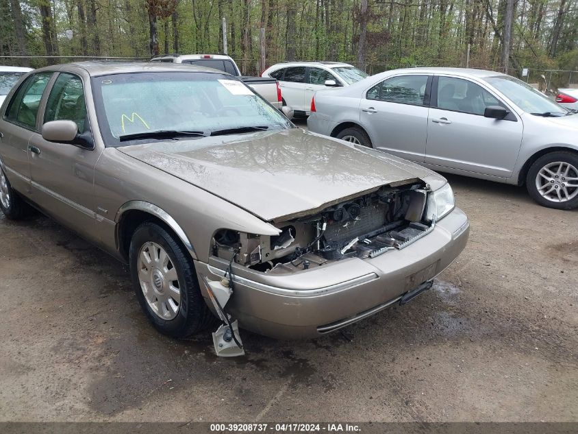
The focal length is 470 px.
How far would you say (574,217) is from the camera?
5.47 m

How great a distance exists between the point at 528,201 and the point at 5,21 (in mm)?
25580

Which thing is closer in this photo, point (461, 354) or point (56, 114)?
point (461, 354)

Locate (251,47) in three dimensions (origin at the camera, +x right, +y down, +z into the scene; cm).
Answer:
(-238, -1077, 3003)

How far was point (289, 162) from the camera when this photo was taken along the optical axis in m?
3.13

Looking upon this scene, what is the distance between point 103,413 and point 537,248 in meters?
4.09

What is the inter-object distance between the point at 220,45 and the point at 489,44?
1760cm

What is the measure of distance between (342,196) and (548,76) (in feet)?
78.7

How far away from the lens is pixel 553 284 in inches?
153

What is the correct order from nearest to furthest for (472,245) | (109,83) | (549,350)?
(549,350) < (109,83) < (472,245)

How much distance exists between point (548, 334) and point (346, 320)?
5.22 feet

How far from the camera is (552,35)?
122 ft

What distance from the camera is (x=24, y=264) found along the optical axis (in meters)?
4.22

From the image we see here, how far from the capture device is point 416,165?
140 inches

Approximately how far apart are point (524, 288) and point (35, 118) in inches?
174

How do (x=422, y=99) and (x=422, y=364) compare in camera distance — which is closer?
(x=422, y=364)

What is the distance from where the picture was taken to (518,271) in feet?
13.6

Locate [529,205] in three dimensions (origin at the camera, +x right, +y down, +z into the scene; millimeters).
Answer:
(3009, -146, 5916)

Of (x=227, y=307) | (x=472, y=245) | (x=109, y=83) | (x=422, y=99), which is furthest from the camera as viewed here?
(x=422, y=99)

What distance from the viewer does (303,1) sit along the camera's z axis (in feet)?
89.2

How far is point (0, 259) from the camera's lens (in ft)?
14.2

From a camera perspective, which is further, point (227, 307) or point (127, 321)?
point (127, 321)

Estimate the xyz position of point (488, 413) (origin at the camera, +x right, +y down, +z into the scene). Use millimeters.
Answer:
(1035, 1019, 2446)
